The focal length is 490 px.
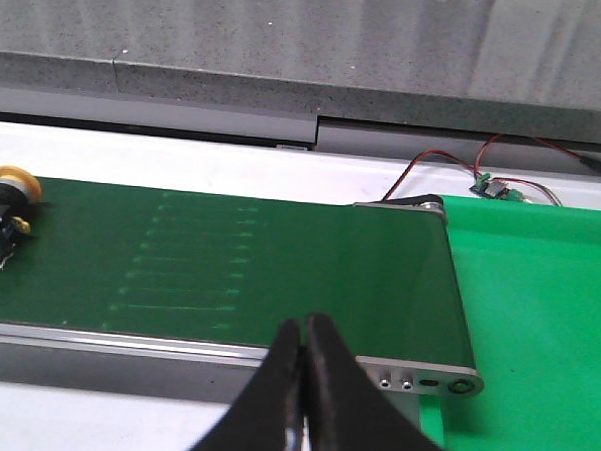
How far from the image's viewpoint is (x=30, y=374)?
350 millimetres

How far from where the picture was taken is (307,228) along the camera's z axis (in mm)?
388

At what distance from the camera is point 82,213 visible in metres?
0.386

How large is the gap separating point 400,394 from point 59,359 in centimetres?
22.9

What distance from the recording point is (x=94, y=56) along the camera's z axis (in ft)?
1.740

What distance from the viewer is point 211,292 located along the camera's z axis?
0.338 meters

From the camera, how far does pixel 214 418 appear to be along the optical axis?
1.113 feet

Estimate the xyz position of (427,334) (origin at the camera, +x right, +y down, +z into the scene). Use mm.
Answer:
(82, 70, 317)

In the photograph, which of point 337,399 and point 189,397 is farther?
point 189,397

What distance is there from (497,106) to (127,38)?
0.412m

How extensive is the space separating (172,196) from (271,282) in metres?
0.122

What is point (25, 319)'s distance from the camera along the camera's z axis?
1.021 ft

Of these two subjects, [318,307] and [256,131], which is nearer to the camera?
[318,307]

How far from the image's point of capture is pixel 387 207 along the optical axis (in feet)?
1.339

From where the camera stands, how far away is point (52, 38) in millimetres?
562

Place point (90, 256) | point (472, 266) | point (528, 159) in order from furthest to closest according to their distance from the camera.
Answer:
point (528, 159), point (472, 266), point (90, 256)

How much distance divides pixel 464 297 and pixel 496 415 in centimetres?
10.5

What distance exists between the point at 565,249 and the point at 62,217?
0.441 metres

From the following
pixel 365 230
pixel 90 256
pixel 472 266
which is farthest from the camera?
pixel 472 266

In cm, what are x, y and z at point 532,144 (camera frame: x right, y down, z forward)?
(25.7, -9.0, 54.6)

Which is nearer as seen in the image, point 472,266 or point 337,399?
point 337,399

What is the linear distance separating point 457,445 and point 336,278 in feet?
0.439

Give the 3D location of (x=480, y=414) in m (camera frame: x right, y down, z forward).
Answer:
(0.125, 0.130, 0.344)
